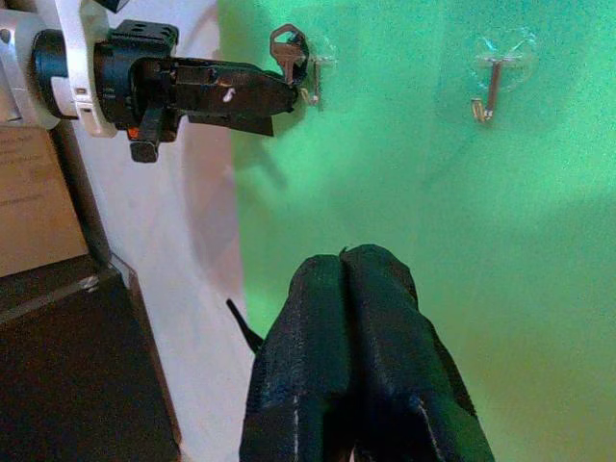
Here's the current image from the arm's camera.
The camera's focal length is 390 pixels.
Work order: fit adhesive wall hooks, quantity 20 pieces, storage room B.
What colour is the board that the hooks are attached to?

The board is green.

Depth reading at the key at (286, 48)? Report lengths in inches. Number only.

8.6

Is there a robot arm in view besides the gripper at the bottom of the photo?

Yes, there is.

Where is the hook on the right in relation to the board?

The hook on the right is on the front of the board.

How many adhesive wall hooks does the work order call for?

The work order calls for 20 pieces.

